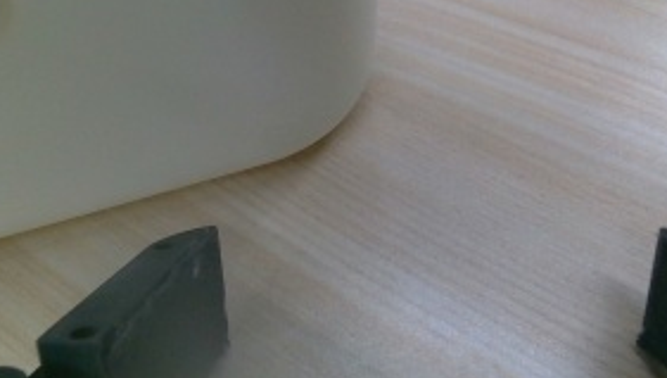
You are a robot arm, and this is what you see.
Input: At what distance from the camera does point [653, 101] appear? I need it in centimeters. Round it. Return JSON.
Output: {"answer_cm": 12}
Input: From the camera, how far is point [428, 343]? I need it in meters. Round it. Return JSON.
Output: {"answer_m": 0.10}
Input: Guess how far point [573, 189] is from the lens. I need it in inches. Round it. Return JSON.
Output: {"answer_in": 4}
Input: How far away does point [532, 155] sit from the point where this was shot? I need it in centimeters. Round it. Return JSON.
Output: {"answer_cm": 12}
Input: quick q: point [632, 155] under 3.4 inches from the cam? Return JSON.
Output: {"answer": false}
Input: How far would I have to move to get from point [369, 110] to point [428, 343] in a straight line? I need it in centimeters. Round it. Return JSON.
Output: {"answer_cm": 6}
